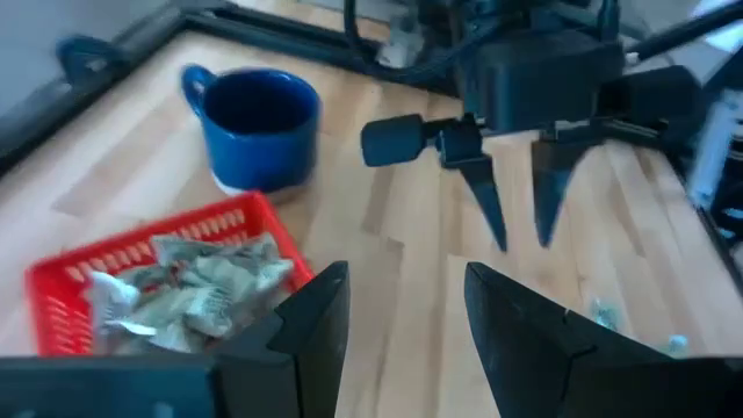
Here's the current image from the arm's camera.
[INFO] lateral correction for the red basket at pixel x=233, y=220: Left.
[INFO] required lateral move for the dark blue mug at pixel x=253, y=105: Left.
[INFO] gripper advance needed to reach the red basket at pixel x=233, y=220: 0.183 m.
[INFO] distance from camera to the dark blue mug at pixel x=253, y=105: 0.373 m.
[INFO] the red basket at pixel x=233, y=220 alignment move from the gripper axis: Left 0.123 m, down 0.053 m.
